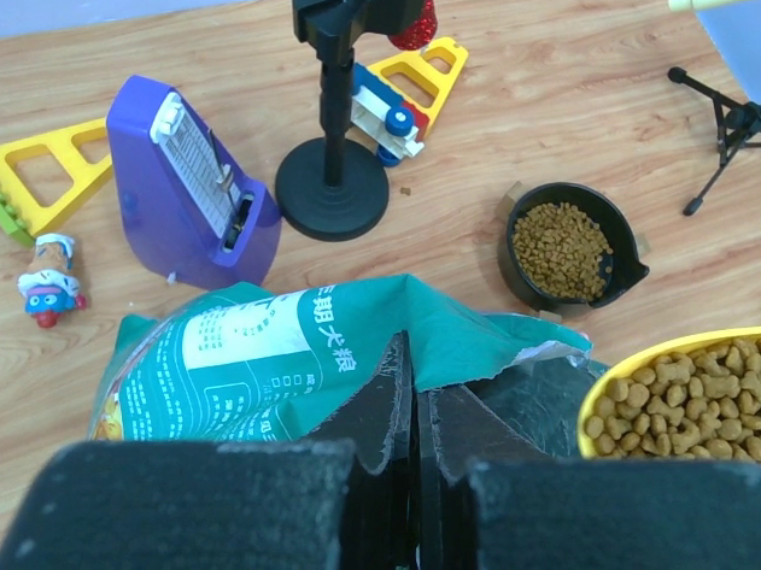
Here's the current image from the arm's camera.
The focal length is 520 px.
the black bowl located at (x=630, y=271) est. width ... 13.2 cm
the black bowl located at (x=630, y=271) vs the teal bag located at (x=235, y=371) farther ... the black bowl
